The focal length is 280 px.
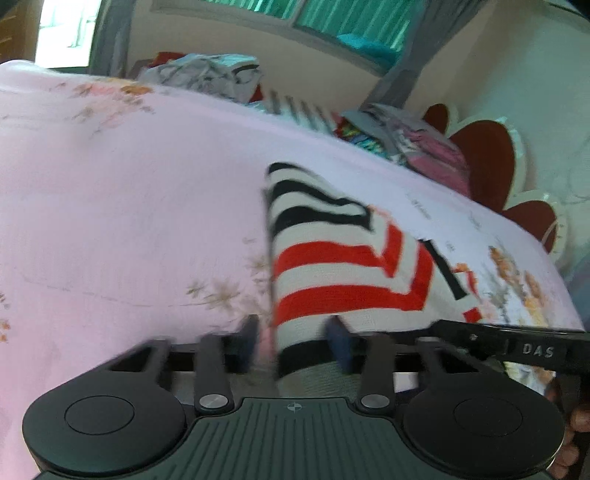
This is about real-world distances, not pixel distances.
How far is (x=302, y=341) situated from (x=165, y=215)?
0.518ft

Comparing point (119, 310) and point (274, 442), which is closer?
point (274, 442)

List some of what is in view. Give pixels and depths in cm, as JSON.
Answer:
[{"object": "pink floral bed sheet", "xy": [110, 221], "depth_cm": 18.7}, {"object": "small sweater", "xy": [332, 266], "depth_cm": 18.5}, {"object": "red scalloped headboard", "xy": [486, 162], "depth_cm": 120.8}]

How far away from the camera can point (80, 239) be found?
164 mm

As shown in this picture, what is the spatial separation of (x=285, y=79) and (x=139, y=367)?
5.992ft

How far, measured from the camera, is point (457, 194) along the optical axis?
612 millimetres

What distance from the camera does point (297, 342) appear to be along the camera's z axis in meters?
0.150

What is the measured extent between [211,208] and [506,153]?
1556mm

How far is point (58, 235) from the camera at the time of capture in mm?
156

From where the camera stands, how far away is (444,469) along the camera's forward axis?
0.118 ft

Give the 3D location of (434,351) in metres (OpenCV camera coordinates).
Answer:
(0.049, 0.033, 0.083)

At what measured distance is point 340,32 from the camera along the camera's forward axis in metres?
1.567

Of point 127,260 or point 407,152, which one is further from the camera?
point 407,152

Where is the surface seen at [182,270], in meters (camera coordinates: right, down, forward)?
(-0.083, 0.011, 0.192)

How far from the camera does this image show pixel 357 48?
154.4cm

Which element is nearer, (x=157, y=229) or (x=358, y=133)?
(x=157, y=229)

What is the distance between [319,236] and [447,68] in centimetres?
216.9

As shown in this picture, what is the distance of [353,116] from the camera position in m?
1.302
